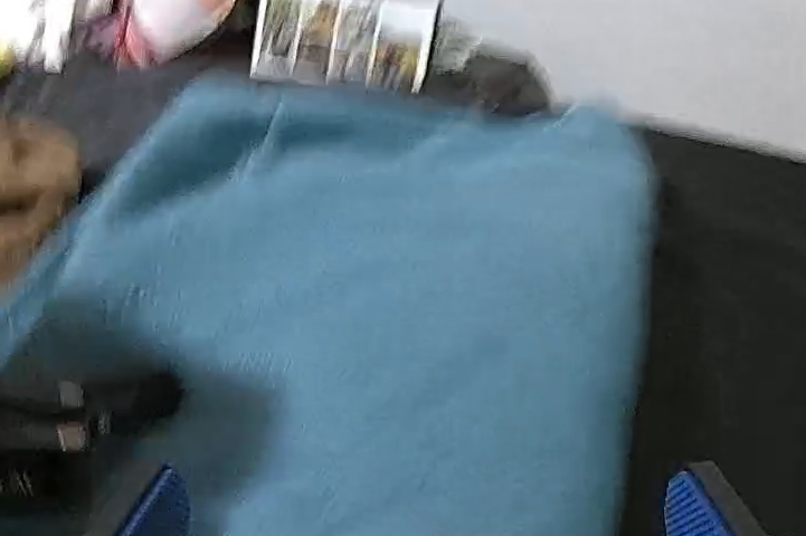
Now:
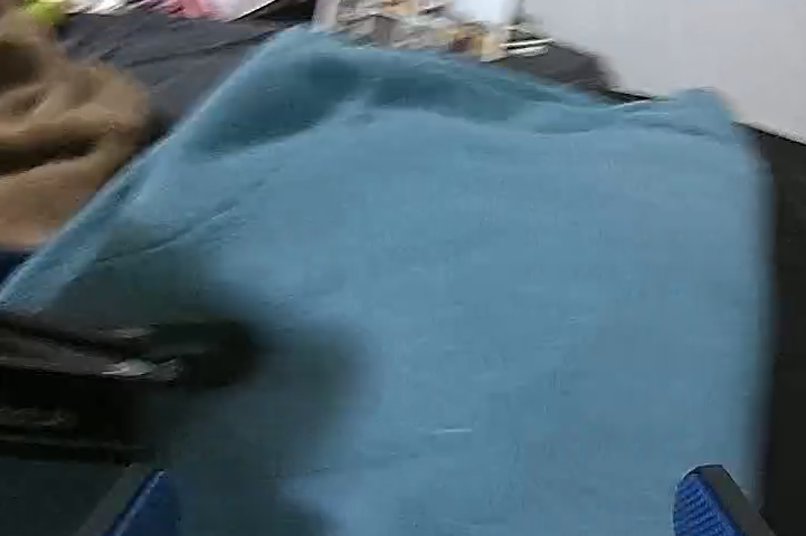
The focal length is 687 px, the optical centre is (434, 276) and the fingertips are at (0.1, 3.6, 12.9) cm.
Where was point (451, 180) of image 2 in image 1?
[349, 219]
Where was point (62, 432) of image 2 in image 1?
[19, 494]
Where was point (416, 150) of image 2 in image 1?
[317, 193]
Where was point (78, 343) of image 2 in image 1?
[28, 413]
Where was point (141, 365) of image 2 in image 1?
[78, 436]
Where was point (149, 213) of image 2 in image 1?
[81, 278]
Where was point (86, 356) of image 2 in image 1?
[35, 428]
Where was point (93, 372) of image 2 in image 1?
[40, 447]
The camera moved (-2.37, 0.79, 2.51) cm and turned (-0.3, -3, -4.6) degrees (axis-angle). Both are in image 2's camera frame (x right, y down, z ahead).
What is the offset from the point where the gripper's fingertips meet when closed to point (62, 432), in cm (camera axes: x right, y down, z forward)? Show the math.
Match in image 1: (19, 494)
Lens distortion: too large to triangulate
Estimated depth ≈ 12.5 cm
Right of the camera ≈ -7.7 cm
Down from the camera ≈ 3.2 cm
Offset = (right, down, depth) - fingertips = (-7.7, 3.2, 12.5) - (0.1, 3.6, 12.9) = (-7.8, -0.4, -0.4) cm
Between the fingers? no
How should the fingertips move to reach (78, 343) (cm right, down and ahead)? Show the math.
Match in image 1: (28, 413)
Lens distortion: too large to triangulate
Estimated depth ≈ 13.5 cm
Right of the camera ≈ -7.7 cm
Down from the camera ≈ 1.4 cm
Offset = (right, down, depth) - fingertips = (-7.7, 1.4, 13.5) - (0.1, 3.6, 12.9) = (-7.8, -2.2, 0.6) cm
Between the fingers? no
